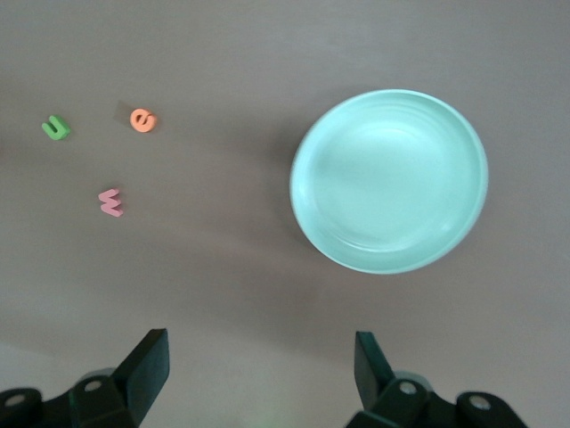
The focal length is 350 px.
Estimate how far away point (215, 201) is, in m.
0.42
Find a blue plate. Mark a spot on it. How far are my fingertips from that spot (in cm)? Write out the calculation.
Where the fingertips would meet: at (264, 341), depth ≈ 16.4 cm
Blue plate: at (388, 173), depth ≈ 37.7 cm
Forward = object depth - fingertip depth = 37.7 - 16.4 = 21.3 cm
Right of the fingertips ≈ 12.2 cm
Down from the fingertips ≈ -10.6 cm
Total distance = sqrt(forward^2 + right^2 + down^2) = sqrt(21.3^2 + 12.2^2 + (-10.6)^2) = 26.7 cm
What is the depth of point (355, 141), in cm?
36.9
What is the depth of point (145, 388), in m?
0.13
